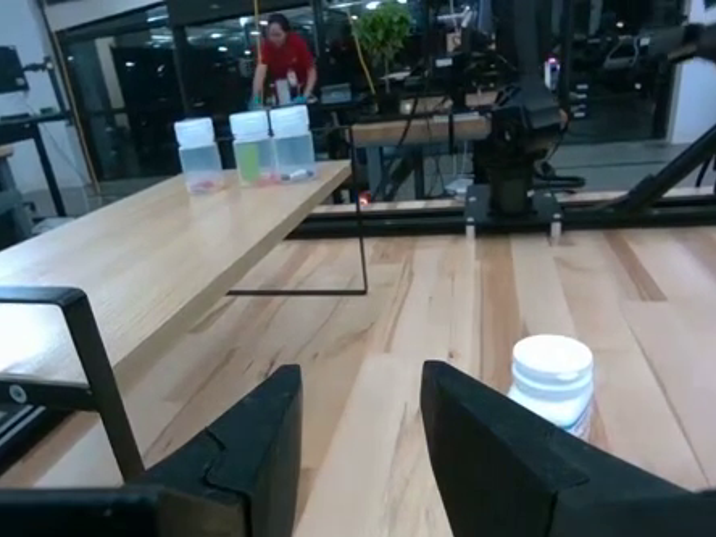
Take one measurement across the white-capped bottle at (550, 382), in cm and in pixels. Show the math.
Physical span ≈ 4.0 cm
Opposite edges: (513, 377), (592, 389)
Apparent span = √((592 - 513)² + (389 - 377)²) = 80 px
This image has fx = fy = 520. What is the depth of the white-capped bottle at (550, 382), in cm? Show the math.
Distance = focal length × physical span / apparent span = 520 × 4.0 / 80 = 26.0 cm
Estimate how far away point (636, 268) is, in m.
0.56
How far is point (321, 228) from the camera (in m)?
0.82
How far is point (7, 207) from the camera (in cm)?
210.5
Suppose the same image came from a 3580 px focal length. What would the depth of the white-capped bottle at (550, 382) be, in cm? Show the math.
Distance = focal length × physical span / apparent span = 3580 × 4.0 / 80 = 179.0 cm
